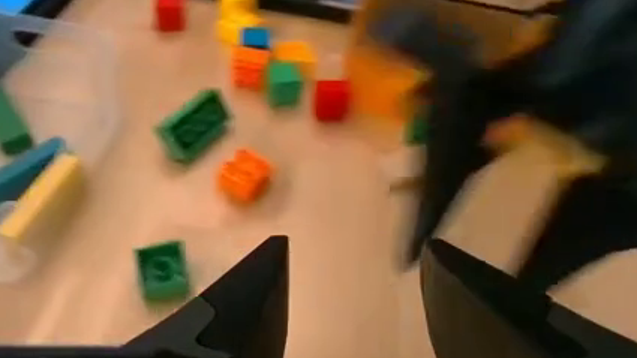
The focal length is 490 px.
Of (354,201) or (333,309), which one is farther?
(354,201)

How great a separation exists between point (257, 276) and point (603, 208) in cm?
18.2

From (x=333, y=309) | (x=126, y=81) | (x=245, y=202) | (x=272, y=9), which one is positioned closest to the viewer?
(x=333, y=309)

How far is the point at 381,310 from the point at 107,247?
202mm

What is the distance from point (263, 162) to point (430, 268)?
0.984 feet

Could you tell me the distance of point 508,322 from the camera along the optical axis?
6.8 cm

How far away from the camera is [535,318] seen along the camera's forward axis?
0.226 ft

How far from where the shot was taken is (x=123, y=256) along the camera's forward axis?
34.4 centimetres

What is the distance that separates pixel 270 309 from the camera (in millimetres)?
79

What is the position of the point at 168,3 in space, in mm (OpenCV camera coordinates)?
(-159, -185, 502)

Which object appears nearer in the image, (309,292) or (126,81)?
(309,292)

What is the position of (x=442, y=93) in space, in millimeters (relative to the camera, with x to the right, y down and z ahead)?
(44, -31, 176)

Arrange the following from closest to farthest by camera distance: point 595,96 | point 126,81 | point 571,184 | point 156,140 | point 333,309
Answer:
1. point 595,96
2. point 571,184
3. point 333,309
4. point 156,140
5. point 126,81

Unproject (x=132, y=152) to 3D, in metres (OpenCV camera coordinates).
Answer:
(-0.159, -0.023, 0.406)

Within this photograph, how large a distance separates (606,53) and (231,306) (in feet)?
0.530

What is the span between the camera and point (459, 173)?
7.75 inches

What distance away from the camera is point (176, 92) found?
0.459 meters

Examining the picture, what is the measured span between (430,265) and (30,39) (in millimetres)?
512

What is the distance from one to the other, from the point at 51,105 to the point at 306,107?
0.766ft

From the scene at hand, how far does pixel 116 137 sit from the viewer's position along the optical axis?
415mm

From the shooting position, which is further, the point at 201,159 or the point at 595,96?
the point at 201,159

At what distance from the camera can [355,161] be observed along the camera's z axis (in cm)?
43.3

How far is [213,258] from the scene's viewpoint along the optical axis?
35.3 cm
